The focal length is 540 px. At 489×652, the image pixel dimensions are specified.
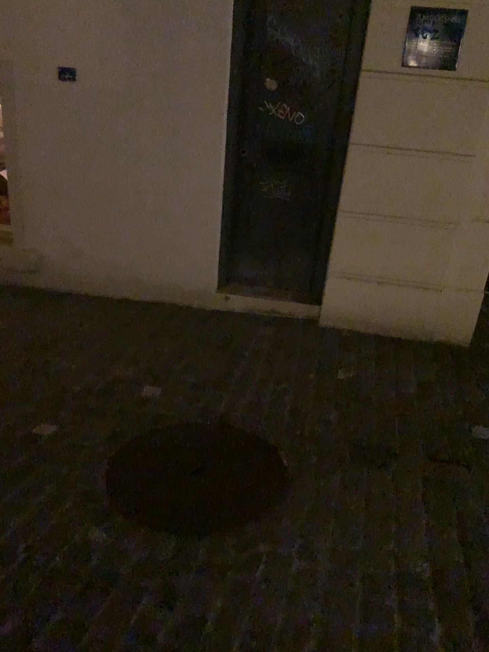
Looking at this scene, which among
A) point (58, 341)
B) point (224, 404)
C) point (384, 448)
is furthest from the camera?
point (58, 341)

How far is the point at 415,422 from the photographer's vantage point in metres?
2.55

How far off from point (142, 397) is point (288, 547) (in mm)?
1121

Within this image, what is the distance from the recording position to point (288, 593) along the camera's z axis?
1591 millimetres

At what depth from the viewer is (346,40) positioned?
10.3 feet

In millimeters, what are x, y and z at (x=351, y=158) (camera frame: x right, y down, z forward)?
(611, -911, 3074)

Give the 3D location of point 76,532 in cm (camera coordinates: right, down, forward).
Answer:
(-54, 69, 175)

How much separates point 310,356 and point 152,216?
1.36 m

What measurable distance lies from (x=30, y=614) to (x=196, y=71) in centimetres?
277

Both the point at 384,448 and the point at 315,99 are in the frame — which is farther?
the point at 315,99

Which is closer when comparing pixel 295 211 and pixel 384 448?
pixel 384 448

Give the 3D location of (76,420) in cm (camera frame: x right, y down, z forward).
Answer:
(-74, 45, 240)

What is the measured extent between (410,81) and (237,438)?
2.06 m

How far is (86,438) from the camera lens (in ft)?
7.48

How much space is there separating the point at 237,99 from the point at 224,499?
240 cm

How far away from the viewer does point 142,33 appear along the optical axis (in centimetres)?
308

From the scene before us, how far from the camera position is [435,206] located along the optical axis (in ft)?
10.1

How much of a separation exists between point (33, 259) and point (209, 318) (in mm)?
1353

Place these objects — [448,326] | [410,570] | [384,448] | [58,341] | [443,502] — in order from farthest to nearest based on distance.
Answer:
[448,326]
[58,341]
[384,448]
[443,502]
[410,570]

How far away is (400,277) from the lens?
3.29 meters

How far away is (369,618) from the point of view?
59.8 inches

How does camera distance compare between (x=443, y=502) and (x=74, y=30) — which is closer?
(x=443, y=502)

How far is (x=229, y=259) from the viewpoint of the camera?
3.68m
